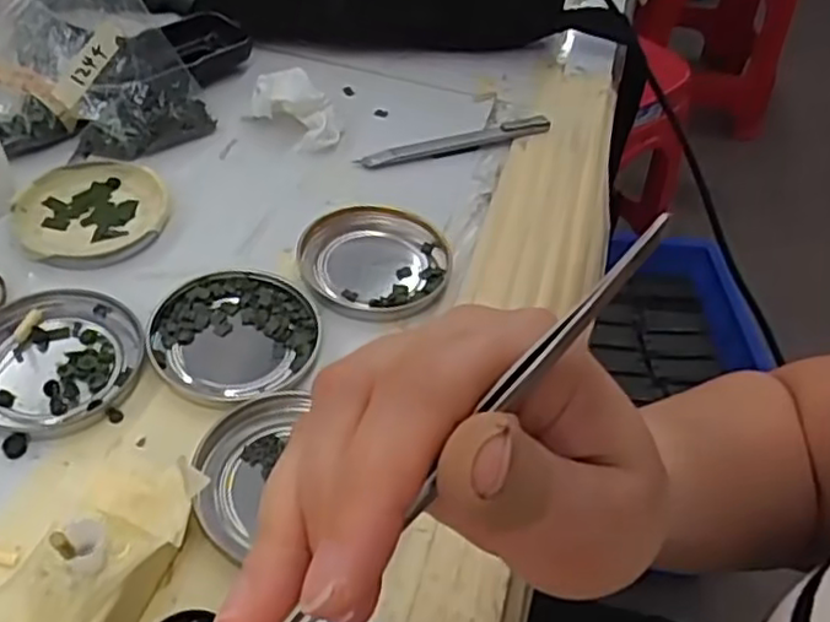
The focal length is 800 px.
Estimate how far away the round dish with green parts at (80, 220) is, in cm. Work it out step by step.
Edges: (11, 218), (170, 210)
True size ≈ 8.7 cm
Size in the image = √((170 - 11)² + (218 - 210)²) = 159 px
Distance from the camera = focal length × true size / size in the image = 800 × 8.7 / 159 = 43.8 cm
